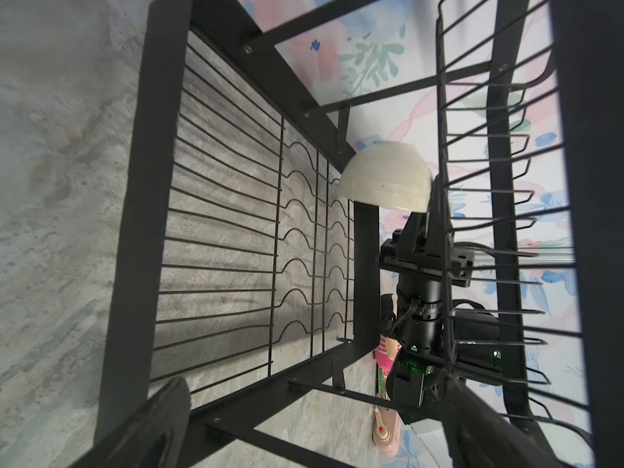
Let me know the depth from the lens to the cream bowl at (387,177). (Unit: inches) The camera is 10.8 in from the cream bowl at (387,177).
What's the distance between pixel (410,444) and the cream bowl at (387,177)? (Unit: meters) Approximately 0.813 m.
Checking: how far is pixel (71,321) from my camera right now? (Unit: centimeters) It's about 15.5 cm away.
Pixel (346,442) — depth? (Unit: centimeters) The depth is 49.4 cm.
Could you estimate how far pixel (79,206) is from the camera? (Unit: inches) That's 6.3 in.
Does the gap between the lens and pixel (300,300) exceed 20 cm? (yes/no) yes
